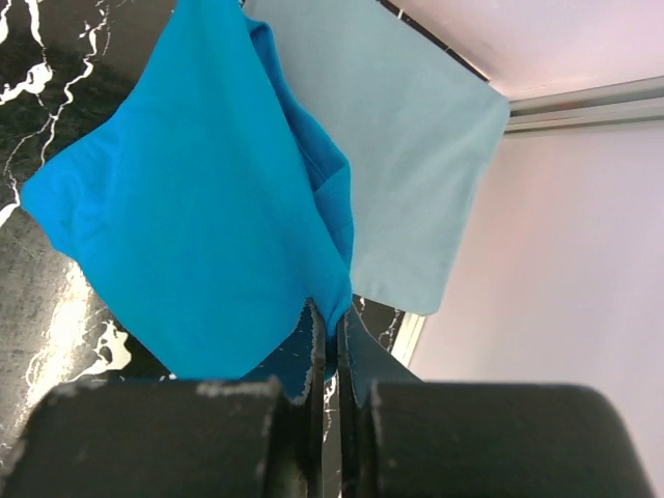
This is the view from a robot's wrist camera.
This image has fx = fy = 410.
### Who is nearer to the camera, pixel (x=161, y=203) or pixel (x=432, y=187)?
Looks like pixel (x=161, y=203).

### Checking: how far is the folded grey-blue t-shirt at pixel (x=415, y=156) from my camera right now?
It's roughly 34.4 centimeters from the lens.

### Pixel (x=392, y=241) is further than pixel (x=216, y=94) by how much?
Depth difference is 15.3 centimeters.

